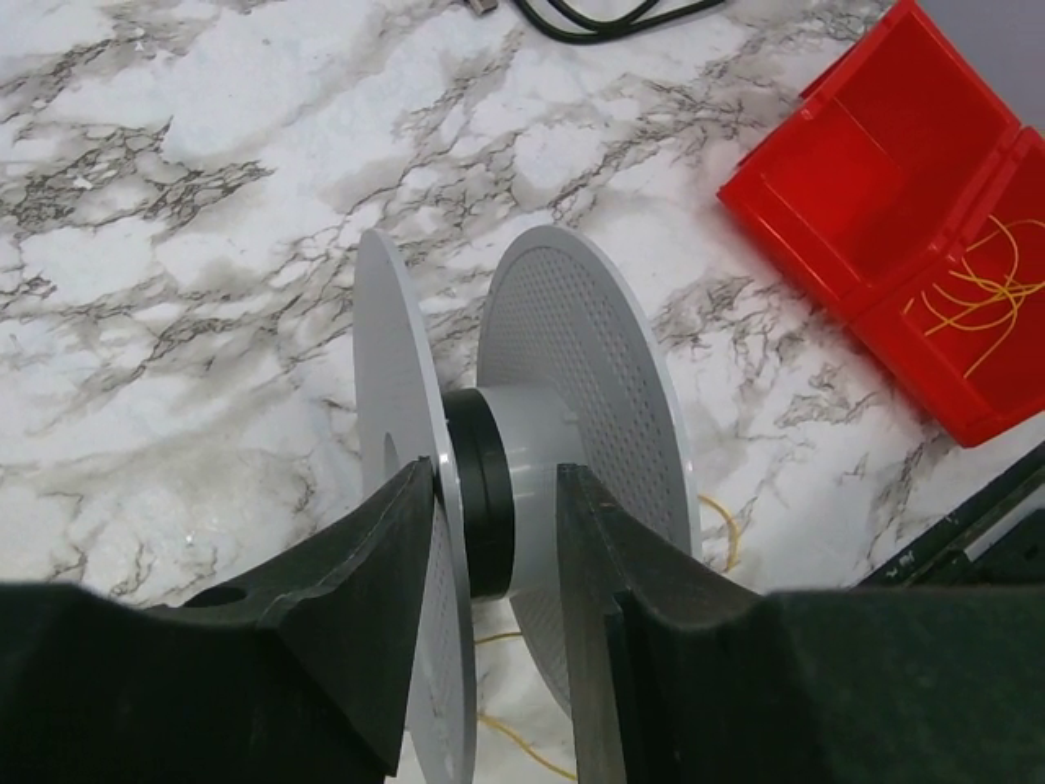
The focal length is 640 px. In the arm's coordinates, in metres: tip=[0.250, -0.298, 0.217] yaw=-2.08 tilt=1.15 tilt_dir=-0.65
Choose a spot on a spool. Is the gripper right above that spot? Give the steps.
Spool: pixel (528, 404)
Going straight down, the gripper lands at: (452, 502)
Gap right in the picture ≈ 0.025 m
Gap up in the picture ≈ 0.033 m
Picture right, in the arm's axes = (cos(yaw), sin(yaw)) = (cos(-2.08), sin(-2.08)) = (-0.487, -0.873)
Picture up, in the arm's axes = (-sin(yaw), cos(yaw)) = (0.873, -0.487)
Move = gap right × picture right + gap up × picture up = 0.025 × (-0.487, -0.873) + 0.033 × (0.873, -0.487) = (0.017, -0.038) m
New position = tip + move = (0.250, -0.298) + (0.017, -0.038) = (0.267, -0.336) m
Length of the move = √(0.017² + (-0.038)²) = 0.042 m
Lined up (within 0.02 m)? 0.042 ≥ 0.02, so no
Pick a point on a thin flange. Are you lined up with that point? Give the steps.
Thin flange: pixel (564, 327)
Going straight down, the gripper lands at: (452, 502)
Gap right in the picture ≈ 0.029 m
Gap up in the picture ≈ 0.052 m
Picture right, in the arm's axes = (cos(yaw), sin(yaw)) = (cos(-2.08), sin(-2.08)) = (-0.487, -0.873)
Picture up, in the arm's axes = (-sin(yaw), cos(yaw)) = (0.873, -0.487)
Move = gap right × picture right + gap up × picture up = 0.029 × (-0.487, -0.873) + 0.052 × (0.873, -0.487) = (0.031, -0.051) m
New position = tip + move = (0.250, -0.298) + (0.031, -0.051) = (0.281, -0.349) m
Length of the move = √(0.031² + (-0.051)²) = 0.060 m
Lined up (within 0.02 m)? 0.060 ≥ 0.02, so no
